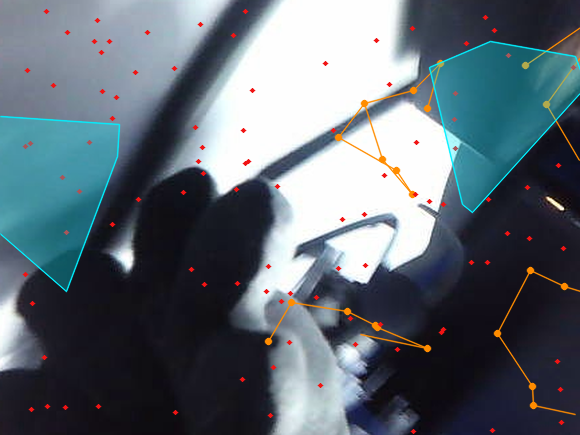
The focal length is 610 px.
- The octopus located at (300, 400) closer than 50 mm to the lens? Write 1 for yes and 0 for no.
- 0
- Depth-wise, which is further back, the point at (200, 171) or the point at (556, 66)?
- The point at (556, 66)
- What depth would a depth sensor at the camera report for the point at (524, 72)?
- 142 mm
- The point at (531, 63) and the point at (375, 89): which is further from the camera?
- The point at (375, 89)
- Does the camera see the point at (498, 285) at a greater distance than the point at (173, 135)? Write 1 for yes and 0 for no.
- 1
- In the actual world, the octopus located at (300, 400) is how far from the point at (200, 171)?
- 51 mm
